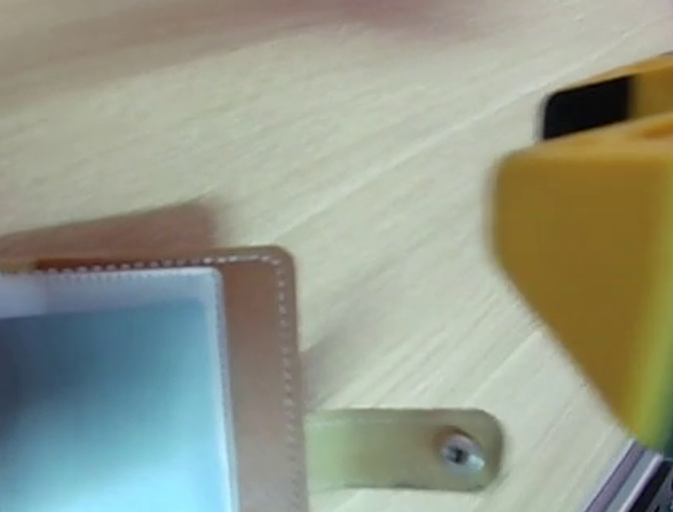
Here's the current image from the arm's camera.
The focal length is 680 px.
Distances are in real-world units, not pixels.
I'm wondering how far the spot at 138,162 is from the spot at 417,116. 99 mm
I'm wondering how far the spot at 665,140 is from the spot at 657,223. 11 mm
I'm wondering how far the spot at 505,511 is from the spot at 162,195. 190 mm
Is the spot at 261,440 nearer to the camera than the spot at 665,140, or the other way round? The spot at 665,140
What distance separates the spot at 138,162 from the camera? 147 mm
